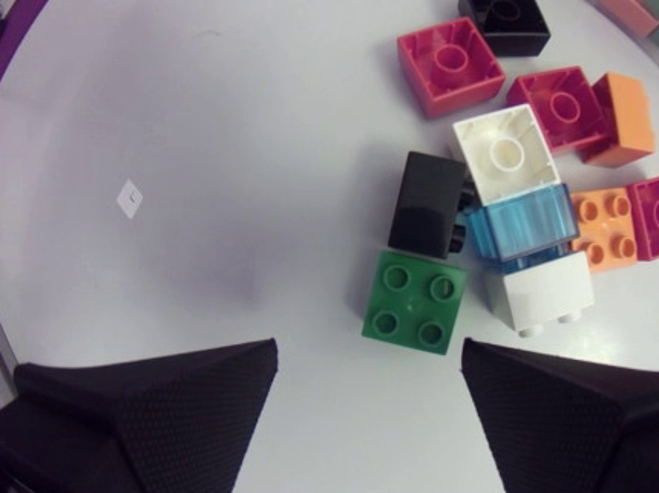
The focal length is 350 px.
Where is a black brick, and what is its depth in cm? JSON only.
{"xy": [431, 205], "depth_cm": 10.7}
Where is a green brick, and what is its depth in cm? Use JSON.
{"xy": [416, 300], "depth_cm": 12.0}
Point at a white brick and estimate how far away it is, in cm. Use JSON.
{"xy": [541, 291], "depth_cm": 10.4}
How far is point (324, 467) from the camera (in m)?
0.145
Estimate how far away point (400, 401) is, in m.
0.141
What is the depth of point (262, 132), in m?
0.144
